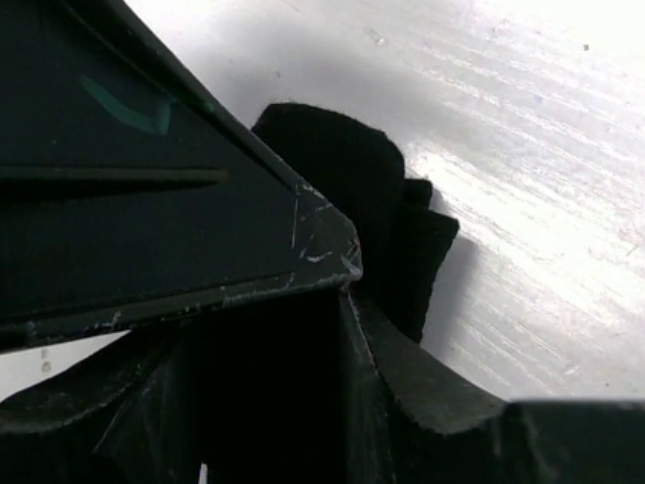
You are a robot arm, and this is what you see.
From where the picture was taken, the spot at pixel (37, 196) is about 0.084 m away.
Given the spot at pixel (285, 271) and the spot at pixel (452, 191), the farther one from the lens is the spot at pixel (452, 191).
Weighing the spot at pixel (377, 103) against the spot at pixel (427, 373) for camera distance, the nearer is the spot at pixel (427, 373).
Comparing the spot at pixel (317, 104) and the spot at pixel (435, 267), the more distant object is the spot at pixel (317, 104).
